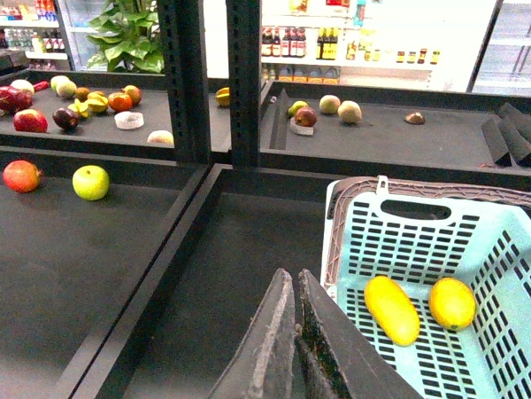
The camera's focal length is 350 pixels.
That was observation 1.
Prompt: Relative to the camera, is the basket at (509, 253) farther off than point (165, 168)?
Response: No

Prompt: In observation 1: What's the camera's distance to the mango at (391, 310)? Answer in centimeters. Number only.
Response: 53.8

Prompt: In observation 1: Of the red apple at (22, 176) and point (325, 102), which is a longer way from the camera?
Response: point (325, 102)

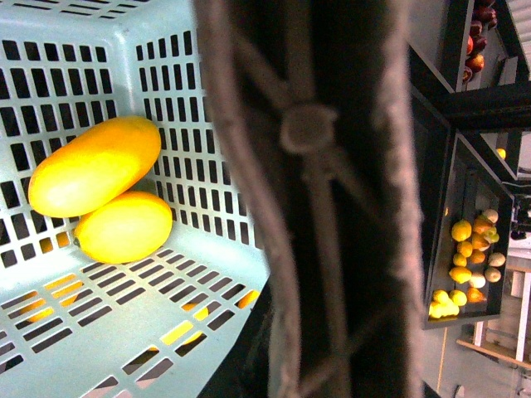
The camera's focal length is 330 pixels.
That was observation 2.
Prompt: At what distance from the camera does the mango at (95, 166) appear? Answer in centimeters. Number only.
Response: 24.7

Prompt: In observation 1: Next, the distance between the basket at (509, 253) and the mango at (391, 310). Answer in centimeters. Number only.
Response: 18.5

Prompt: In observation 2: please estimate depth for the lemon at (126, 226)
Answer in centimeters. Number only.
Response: 28.2

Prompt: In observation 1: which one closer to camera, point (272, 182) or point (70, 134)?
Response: point (272, 182)

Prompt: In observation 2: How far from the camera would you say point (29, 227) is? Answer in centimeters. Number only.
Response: 27.5

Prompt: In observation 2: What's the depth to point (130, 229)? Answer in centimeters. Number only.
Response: 28.4

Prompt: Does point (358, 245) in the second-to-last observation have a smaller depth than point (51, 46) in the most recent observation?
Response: No

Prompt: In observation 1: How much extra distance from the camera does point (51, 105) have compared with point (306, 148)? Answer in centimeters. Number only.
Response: 29.6

